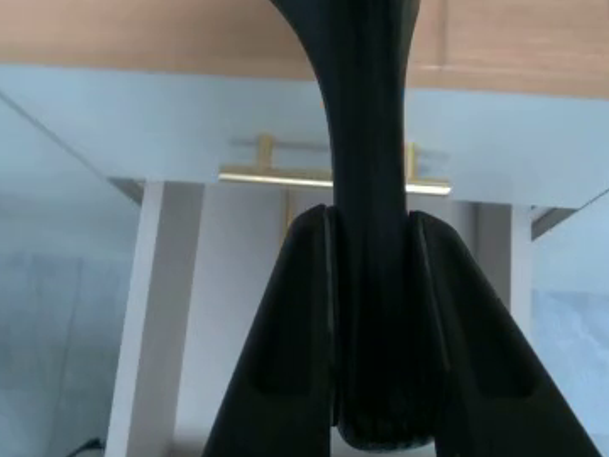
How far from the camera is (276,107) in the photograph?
315 millimetres

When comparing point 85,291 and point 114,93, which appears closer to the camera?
point 114,93

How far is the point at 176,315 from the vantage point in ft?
1.910

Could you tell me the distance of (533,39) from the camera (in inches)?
10.16

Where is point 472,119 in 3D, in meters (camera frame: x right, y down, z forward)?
(0.094, -0.061, 0.308)

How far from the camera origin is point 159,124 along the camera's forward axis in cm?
35.5

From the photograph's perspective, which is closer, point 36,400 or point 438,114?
point 438,114

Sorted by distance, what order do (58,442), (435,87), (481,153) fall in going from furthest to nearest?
(58,442)
(481,153)
(435,87)

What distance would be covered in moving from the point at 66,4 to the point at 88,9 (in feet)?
0.036

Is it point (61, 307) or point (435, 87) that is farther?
point (61, 307)

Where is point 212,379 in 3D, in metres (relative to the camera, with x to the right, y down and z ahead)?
(-0.101, 0.167, 0.614)

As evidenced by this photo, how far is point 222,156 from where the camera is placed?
40.3 cm

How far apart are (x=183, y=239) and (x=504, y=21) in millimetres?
414

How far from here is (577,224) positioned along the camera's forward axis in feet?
1.713

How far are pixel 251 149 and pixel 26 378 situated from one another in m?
0.850

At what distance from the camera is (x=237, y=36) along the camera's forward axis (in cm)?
26.3

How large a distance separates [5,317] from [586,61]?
1065mm

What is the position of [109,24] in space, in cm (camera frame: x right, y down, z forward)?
(-9.1, -9.5, 26.5)

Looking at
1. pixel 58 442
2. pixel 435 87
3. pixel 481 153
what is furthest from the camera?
pixel 58 442

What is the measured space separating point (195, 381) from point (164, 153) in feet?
0.992

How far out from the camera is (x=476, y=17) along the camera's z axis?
0.861 feet

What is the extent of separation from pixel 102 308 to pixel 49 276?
0.391 ft

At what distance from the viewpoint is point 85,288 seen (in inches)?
40.88
